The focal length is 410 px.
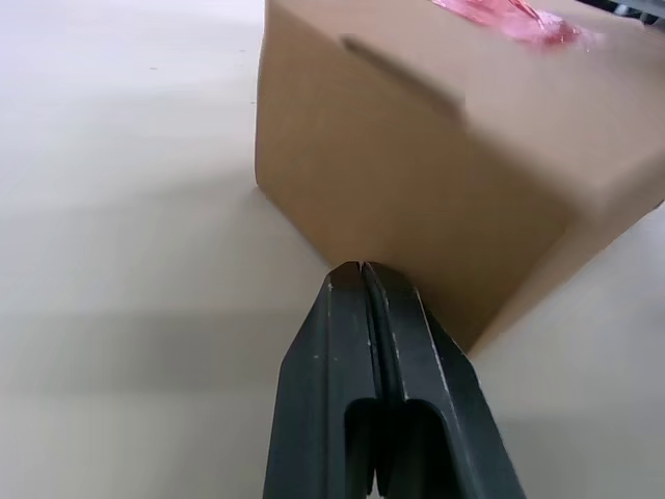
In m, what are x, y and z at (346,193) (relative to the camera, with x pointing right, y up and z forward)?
(0.003, 0.013, 0.095)

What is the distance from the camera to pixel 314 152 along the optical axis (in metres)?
0.098

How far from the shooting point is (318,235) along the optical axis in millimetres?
117

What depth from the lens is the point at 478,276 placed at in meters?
0.075

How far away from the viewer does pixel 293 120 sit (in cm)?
9.8

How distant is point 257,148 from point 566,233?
0.090 meters

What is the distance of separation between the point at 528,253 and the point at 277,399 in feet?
0.150

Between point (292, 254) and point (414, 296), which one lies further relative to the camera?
point (292, 254)

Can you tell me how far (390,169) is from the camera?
0.080m

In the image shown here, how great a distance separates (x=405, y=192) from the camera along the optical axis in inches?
3.13

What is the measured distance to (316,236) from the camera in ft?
0.391

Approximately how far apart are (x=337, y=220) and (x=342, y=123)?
28 millimetres

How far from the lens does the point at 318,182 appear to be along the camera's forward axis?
0.104m

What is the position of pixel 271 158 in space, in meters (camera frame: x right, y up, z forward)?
(-0.017, 0.027, 0.118)

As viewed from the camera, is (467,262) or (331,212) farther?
(331,212)

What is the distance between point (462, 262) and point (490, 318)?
12 millimetres

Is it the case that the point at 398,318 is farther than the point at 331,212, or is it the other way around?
the point at 331,212

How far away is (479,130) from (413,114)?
12 millimetres

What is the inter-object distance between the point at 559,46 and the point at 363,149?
66 mm

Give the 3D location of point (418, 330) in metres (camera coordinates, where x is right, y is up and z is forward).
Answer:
(0.014, -0.013, 0.067)

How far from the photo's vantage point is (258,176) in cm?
13.1
